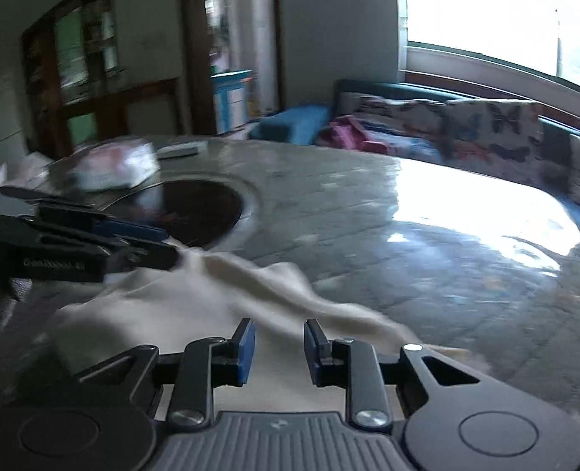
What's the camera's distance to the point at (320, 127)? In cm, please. 162.6
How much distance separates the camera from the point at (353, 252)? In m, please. 0.309
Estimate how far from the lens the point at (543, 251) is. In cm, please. 30.1
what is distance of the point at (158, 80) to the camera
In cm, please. 219.3
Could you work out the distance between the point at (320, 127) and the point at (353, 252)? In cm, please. 145.0
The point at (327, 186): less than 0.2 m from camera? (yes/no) No.
